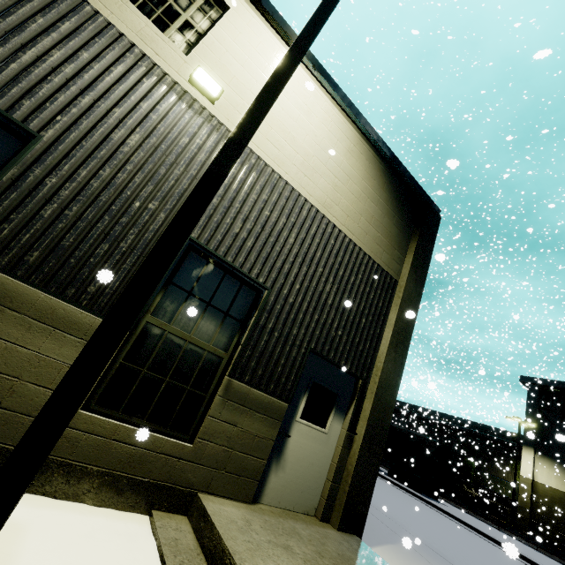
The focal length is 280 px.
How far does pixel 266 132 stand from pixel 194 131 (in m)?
1.34

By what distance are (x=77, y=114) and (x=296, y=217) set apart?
3429 millimetres

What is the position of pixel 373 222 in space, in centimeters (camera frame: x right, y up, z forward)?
(209, 138, 646)

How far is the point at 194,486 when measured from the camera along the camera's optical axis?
3.84 metres

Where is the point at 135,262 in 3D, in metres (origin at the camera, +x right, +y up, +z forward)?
(-1.94, 0.26, 3.73)

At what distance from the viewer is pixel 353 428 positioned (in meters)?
5.49

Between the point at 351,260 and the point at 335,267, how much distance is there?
0.49m

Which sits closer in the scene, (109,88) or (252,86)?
(109,88)

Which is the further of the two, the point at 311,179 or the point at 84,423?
the point at 311,179

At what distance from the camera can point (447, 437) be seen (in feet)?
128

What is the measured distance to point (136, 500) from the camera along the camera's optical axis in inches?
136

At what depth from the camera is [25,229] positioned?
3.16 metres

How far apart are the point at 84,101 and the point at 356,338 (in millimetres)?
5745

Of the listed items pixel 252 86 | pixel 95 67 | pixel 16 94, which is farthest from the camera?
pixel 252 86

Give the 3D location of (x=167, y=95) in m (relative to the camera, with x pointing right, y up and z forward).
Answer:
(-1.71, 2.77, 4.18)

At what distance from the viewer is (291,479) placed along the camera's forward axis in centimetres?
480

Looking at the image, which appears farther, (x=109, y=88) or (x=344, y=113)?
(x=344, y=113)

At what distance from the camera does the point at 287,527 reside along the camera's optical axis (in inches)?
160

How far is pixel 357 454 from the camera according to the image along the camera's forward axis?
5.25 metres

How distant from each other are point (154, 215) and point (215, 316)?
1696 millimetres

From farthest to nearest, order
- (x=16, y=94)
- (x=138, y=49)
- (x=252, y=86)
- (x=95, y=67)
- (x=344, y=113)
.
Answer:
(x=344, y=113) > (x=252, y=86) > (x=138, y=49) > (x=95, y=67) > (x=16, y=94)

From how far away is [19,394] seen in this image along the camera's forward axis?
3004 mm

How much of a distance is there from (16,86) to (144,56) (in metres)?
1.68
